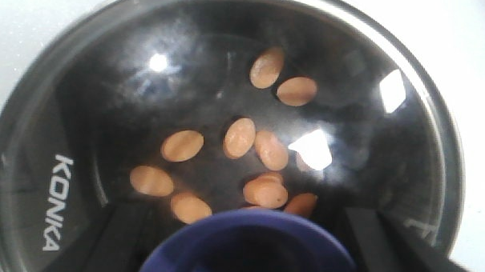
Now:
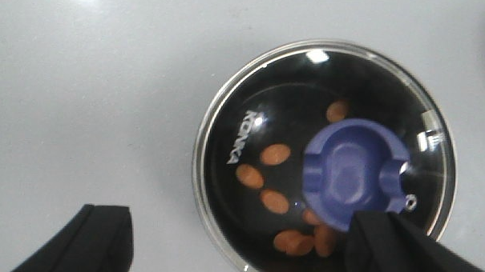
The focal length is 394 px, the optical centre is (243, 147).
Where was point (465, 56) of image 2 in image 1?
out of view
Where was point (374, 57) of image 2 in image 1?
out of view
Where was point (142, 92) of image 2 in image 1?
out of view
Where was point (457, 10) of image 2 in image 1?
out of view
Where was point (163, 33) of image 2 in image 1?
out of view
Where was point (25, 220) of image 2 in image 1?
out of view
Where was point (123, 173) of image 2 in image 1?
out of view
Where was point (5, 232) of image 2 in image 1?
out of view
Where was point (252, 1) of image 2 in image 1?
out of view
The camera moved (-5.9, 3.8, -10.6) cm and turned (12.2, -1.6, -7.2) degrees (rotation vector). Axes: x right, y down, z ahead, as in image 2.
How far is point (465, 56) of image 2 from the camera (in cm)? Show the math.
In image 1: out of view, so can't triangulate
Depth by eye ≈ 36.1 cm
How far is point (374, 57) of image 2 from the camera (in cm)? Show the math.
In image 1: out of view, so can't triangulate
Depth by eye ≈ 24.9 cm
